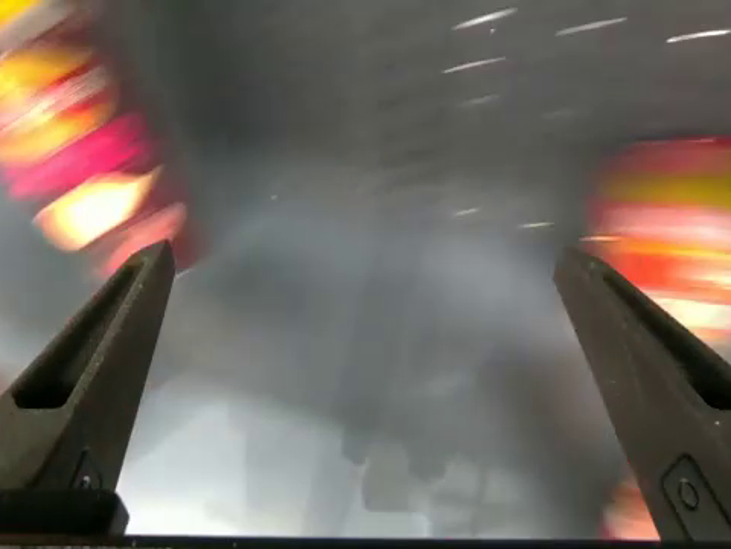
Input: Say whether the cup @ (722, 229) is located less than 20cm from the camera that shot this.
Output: No
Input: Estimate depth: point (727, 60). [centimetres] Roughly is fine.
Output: From where the picture was taken, point (727, 60) is about 26cm away.
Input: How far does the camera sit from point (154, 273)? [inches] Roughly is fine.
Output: From where the picture was taken, point (154, 273) is about 4in away.
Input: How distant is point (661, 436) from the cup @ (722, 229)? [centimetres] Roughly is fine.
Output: As the crow flies, the cup @ (722, 229) to point (661, 436) is 23cm.
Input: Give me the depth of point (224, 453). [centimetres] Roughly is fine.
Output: From the lens, point (224, 453) is about 31cm away.
